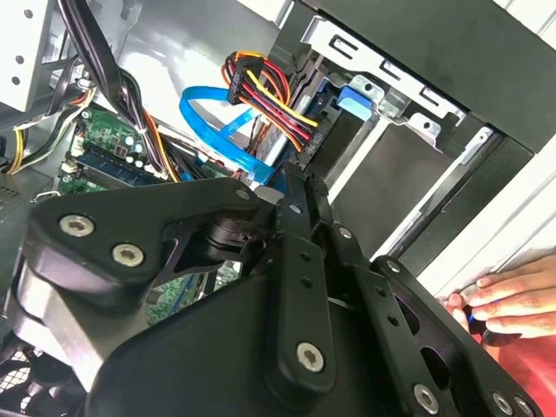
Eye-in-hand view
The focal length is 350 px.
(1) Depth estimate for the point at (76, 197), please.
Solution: I'd say 3.1 inches.
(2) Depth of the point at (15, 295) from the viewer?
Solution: Somewhere near 3.0 inches.
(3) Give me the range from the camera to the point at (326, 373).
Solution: About 2.5 inches from the camera.
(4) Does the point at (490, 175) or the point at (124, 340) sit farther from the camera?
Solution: The point at (490, 175) is more distant.
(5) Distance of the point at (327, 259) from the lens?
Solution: Around 4.7 inches.
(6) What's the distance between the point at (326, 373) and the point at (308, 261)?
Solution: Close to 1.3 inches.
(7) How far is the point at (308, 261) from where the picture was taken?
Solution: Looks like 3.7 inches.
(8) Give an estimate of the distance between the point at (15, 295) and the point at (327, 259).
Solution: ~3.5 inches
